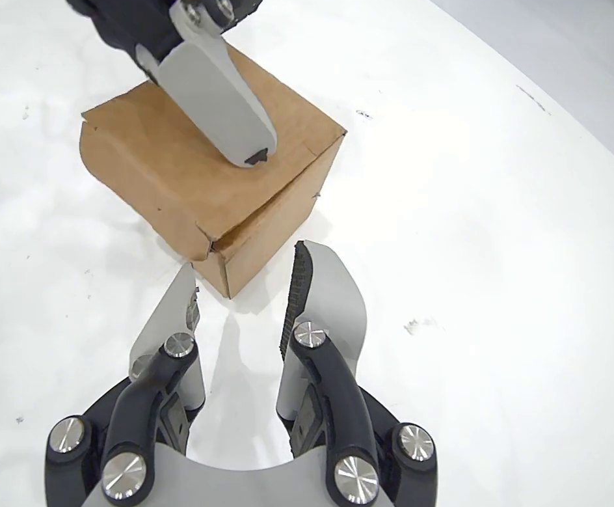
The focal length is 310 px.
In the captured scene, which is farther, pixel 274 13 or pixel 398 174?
pixel 274 13

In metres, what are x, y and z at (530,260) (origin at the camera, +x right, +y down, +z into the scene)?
(0.151, 0.006, 0.232)

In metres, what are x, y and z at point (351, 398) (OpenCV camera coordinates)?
(0.009, 0.032, 0.068)

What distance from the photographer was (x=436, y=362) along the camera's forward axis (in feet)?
0.65

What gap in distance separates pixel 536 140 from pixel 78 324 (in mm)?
362

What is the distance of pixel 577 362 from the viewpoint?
0.21 metres

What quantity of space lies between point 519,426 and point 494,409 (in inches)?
0.71

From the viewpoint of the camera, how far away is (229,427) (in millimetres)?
166

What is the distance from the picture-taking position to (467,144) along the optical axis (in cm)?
25.6

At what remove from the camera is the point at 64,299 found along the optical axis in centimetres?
17.0

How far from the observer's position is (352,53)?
0.27m

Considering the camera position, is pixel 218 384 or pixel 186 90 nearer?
pixel 186 90

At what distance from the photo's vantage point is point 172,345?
80mm

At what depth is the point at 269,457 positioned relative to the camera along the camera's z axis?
0.16 metres

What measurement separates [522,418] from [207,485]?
21.3cm

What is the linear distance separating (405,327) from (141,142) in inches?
6.96

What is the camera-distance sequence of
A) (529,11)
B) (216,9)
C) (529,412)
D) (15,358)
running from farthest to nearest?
(529,11) > (529,412) > (15,358) > (216,9)

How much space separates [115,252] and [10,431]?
0.389 feet

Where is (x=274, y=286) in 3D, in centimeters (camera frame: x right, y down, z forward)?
(-2.4, 2.2, 19.6)

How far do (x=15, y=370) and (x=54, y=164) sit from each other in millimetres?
143

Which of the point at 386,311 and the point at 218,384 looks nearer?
the point at 218,384

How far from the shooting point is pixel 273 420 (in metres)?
0.17

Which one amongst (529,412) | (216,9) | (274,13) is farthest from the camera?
(274,13)
